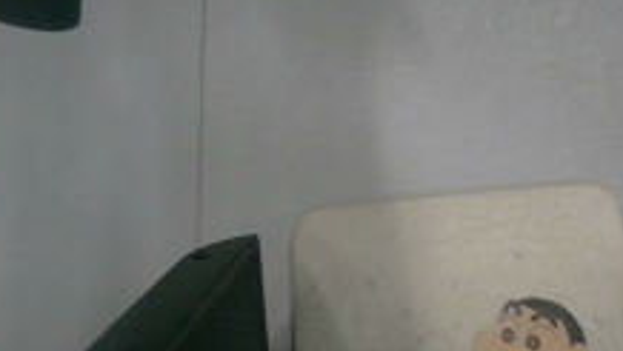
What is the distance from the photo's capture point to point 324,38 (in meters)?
0.136

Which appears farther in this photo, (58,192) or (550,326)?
(58,192)

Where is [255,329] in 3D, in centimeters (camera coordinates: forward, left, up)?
(8.8, 0.8, -2.2)

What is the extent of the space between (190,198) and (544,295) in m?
0.066

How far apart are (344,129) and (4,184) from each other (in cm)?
6.4

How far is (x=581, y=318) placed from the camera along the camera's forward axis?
0.091 meters

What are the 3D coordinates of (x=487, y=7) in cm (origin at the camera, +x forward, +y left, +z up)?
(13.4, -3.8, 3.7)

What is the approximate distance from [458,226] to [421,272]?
1.1 cm

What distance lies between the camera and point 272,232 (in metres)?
0.115

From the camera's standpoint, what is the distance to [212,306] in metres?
0.075

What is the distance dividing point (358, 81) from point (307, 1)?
2.5 cm

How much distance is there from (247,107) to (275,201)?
0.022 metres

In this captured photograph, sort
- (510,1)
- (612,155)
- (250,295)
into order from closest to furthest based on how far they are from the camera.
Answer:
(250,295), (612,155), (510,1)

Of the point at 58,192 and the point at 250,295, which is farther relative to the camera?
the point at 58,192

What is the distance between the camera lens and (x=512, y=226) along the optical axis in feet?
0.342

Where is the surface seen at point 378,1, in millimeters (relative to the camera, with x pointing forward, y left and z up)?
(139, -15, 38)

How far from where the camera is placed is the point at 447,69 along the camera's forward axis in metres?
0.127

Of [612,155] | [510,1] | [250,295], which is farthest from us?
[510,1]

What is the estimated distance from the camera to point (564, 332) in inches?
3.56

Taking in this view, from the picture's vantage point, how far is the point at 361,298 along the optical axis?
0.102 metres

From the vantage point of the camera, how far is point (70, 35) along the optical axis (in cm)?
14.5

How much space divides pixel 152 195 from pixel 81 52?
1.55 inches

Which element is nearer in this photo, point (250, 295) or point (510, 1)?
point (250, 295)
